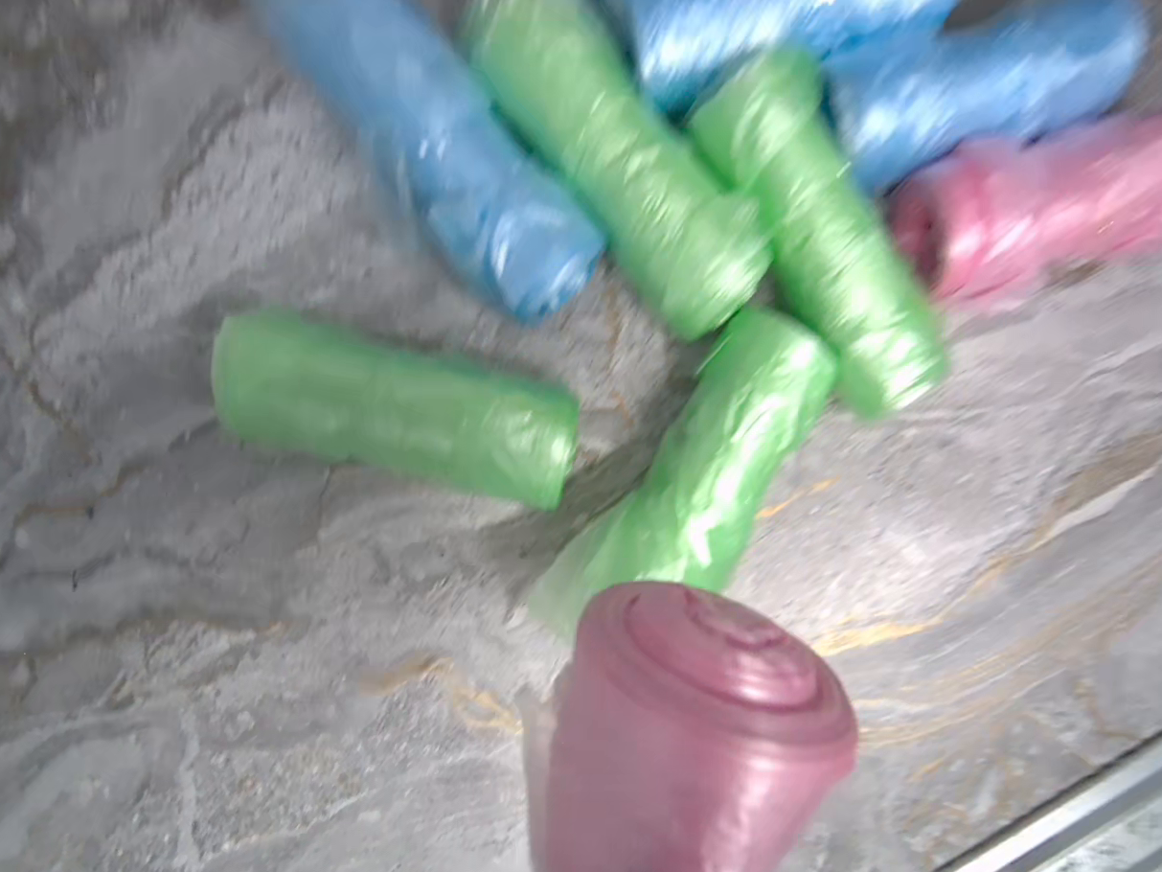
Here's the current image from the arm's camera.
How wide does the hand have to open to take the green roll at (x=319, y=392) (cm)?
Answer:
3.2 centimetres
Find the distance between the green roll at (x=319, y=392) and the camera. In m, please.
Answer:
0.180 metres
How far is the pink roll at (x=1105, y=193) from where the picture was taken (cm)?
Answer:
20.2 centimetres
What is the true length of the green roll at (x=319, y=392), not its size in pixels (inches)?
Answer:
3.9 inches
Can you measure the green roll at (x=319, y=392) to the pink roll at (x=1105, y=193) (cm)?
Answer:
24.6 centimetres
